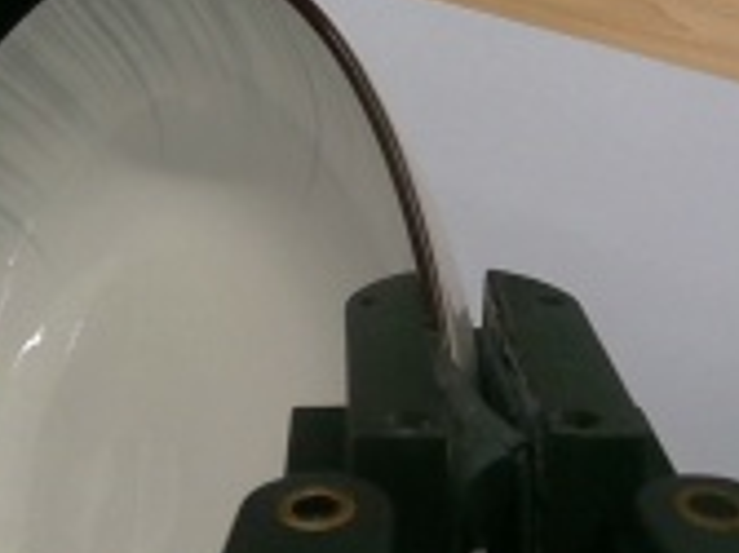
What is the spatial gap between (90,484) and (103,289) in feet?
0.128

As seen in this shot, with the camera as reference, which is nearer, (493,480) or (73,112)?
(493,480)

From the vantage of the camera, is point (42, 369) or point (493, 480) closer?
point (493, 480)

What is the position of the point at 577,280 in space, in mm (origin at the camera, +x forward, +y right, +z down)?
(385, 83, 2)

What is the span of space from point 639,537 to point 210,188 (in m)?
0.126

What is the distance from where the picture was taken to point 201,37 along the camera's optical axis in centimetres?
17.0

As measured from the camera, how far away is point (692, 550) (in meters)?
0.064

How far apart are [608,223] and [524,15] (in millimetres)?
208

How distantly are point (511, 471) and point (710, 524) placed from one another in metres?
0.018

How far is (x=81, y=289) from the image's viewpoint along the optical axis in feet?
0.651

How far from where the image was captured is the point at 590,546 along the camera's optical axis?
0.245 ft

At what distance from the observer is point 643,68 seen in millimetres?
467

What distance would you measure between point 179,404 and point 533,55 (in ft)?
1.206

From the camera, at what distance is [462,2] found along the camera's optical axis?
59.1 centimetres

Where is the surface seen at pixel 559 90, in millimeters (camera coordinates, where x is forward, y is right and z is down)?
(472, 93, -91)

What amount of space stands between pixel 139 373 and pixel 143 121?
0.160ft

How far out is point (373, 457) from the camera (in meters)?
0.075

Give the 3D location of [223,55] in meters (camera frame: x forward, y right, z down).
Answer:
(0.168, -0.025, -0.038)

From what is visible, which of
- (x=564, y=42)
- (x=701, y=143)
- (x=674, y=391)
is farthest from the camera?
(x=564, y=42)

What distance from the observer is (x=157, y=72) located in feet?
0.588

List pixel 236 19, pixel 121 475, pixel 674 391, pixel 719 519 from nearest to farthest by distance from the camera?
pixel 719 519
pixel 236 19
pixel 121 475
pixel 674 391

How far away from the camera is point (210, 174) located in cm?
17.8

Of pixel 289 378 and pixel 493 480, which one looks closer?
pixel 493 480
